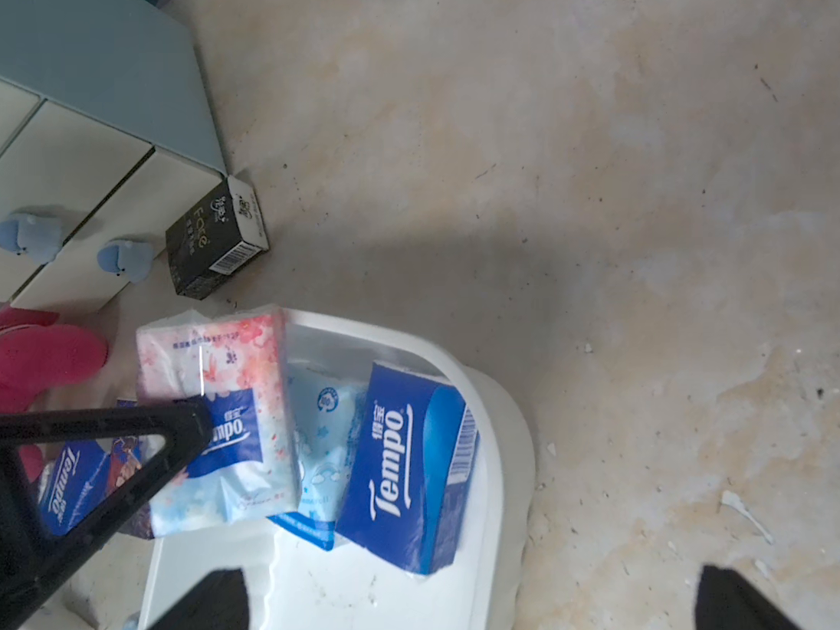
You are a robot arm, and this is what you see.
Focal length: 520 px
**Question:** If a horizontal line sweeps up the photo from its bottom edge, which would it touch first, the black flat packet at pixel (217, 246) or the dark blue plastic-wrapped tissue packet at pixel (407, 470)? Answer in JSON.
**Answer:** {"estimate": "the dark blue plastic-wrapped tissue packet"}

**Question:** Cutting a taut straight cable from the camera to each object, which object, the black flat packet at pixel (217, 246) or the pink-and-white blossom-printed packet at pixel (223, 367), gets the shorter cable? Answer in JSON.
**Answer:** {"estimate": "the pink-and-white blossom-printed packet"}

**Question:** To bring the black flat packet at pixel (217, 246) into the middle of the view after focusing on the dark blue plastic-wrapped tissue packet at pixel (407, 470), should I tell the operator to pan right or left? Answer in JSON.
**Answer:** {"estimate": "left"}

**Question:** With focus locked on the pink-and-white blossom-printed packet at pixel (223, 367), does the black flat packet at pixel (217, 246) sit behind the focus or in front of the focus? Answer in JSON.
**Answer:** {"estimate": "behind the focus"}

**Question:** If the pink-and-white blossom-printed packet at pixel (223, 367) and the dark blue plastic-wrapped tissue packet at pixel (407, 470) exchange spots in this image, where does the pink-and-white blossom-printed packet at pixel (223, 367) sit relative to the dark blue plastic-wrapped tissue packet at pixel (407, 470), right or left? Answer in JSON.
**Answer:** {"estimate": "right"}

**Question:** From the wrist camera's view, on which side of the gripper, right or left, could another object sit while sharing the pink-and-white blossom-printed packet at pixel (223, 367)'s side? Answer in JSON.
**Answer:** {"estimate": "left"}

